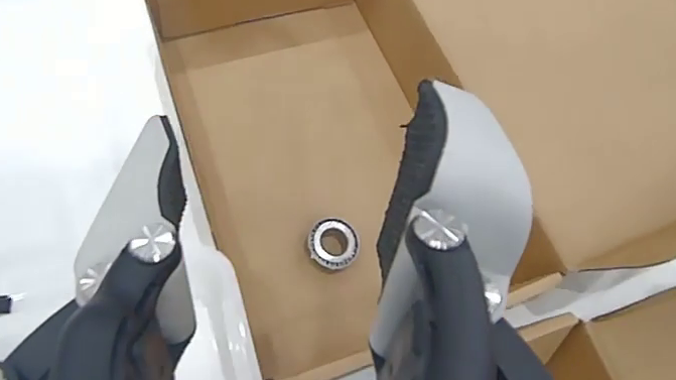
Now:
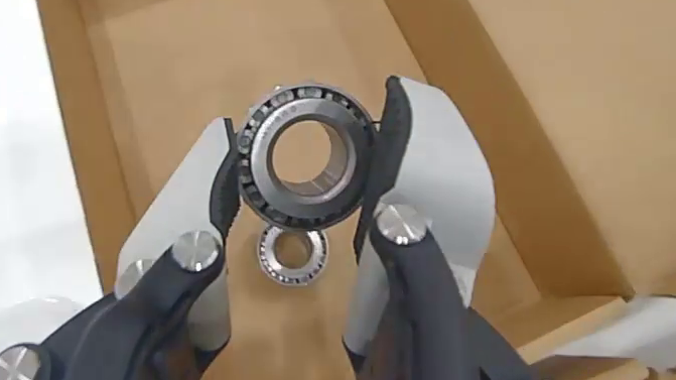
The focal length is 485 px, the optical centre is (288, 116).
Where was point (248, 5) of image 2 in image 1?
[295, 68]
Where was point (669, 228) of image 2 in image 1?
[589, 228]
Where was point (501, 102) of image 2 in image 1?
hidden
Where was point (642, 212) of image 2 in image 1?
[572, 217]
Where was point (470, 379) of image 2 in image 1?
on the gripper
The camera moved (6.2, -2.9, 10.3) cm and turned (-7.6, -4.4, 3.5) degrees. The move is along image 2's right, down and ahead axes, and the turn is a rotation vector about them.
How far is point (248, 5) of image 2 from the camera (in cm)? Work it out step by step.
Same point in image 1: (295, 68)
Lens distortion: small
Without the rotation = (295, 68) rotated by (7.6, 4.4, -3.5) degrees = (328, 0)
Shift in x = 328 - 248 = 80 px
Pixels from centre = 328 - 288 = 40 px
Depth = (focal length × move right - pixels from centre × move ahead) / shift = (485 × 6.2 - 40 × 10.3) / 80 = (3007 - 412) / 80 = 2595 / 80 = 32.4 cm
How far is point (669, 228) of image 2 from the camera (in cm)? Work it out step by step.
Same point in image 1: (589, 228)
Lens distortion: too large to triangulate
Depth ≈ 20.4 cm
